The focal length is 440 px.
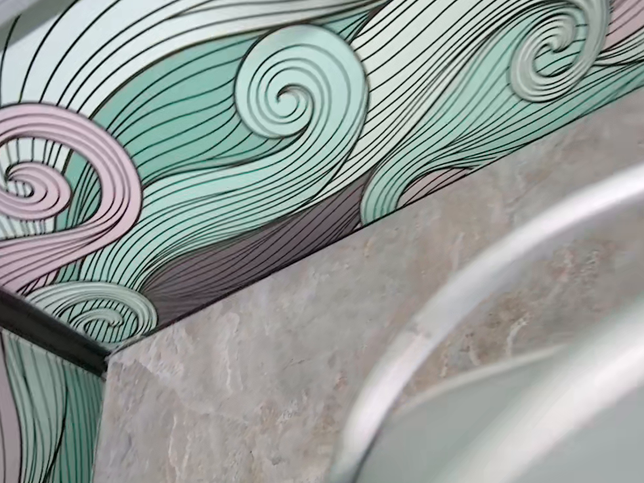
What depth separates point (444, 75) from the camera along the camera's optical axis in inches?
19.81

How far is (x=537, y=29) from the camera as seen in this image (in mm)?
487

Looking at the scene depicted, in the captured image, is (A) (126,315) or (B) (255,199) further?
(A) (126,315)

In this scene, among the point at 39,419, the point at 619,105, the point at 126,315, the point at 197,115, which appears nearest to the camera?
the point at 197,115

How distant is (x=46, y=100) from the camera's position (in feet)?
1.455

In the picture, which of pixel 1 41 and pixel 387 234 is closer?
pixel 1 41

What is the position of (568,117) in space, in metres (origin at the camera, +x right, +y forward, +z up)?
(0.314, 0.561, 0.146)

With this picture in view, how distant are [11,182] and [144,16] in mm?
232

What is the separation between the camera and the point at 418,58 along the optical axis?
48.6 cm

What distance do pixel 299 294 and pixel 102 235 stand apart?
0.835 ft

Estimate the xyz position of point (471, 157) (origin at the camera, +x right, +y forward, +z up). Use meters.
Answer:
(0.196, 0.577, 0.100)

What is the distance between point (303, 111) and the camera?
502 millimetres

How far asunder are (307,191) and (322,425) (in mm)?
267

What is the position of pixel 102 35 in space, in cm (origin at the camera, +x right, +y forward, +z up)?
(-19.9, 41.7, 17.4)

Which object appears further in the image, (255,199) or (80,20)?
(255,199)

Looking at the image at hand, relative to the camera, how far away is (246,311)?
59.7 cm

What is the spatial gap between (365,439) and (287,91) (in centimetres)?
44.7

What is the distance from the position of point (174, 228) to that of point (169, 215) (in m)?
0.021

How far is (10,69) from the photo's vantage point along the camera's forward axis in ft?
1.373

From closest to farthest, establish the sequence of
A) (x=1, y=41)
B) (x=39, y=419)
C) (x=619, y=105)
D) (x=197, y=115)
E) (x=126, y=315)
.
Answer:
(x=1, y=41) < (x=197, y=115) < (x=619, y=105) < (x=39, y=419) < (x=126, y=315)

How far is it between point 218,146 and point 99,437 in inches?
15.45

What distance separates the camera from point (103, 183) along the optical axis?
0.513 meters

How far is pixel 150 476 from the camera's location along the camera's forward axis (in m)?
0.513
